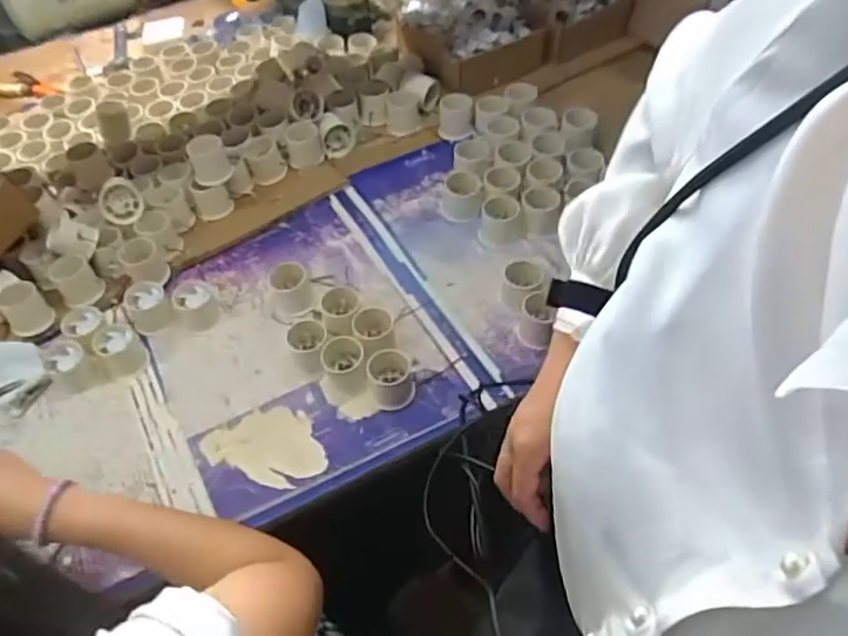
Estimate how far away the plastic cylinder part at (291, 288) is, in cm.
87.0
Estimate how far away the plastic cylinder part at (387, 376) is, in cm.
78.2
